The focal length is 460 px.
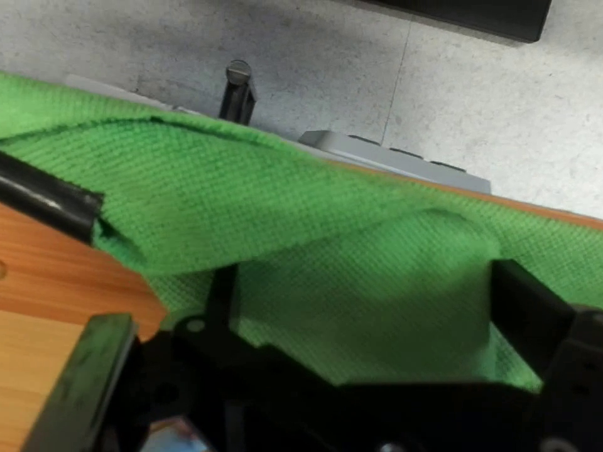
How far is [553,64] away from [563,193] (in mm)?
201

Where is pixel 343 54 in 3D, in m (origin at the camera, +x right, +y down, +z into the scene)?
(0.063, -0.258, 0.695)

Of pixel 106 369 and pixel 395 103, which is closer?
pixel 106 369

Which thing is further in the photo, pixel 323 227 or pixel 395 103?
pixel 395 103

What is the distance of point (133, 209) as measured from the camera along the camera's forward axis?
5.28 inches

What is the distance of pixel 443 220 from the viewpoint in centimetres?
14.9

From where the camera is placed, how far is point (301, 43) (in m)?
0.690

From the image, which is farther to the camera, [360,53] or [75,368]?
[360,53]

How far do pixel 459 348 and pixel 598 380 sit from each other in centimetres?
7.5

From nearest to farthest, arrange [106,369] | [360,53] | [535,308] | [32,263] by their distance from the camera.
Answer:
1. [106,369]
2. [535,308]
3. [32,263]
4. [360,53]

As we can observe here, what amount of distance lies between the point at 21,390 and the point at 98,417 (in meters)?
0.127

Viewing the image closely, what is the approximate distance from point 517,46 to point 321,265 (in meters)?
0.693

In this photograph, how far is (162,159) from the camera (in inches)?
5.11

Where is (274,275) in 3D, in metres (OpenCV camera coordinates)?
(-0.009, 0.016, 0.151)

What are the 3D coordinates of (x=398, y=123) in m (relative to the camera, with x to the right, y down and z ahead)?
(0.151, -0.160, 0.722)

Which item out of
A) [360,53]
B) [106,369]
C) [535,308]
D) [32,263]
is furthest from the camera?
[360,53]

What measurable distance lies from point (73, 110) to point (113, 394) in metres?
0.079

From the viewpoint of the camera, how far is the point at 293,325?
0.158 m

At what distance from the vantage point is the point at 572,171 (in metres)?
0.747

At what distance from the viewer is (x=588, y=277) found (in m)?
0.162

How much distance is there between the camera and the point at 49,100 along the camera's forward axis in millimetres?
127

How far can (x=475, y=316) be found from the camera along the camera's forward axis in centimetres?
15.9

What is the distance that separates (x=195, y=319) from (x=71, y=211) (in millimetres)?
50
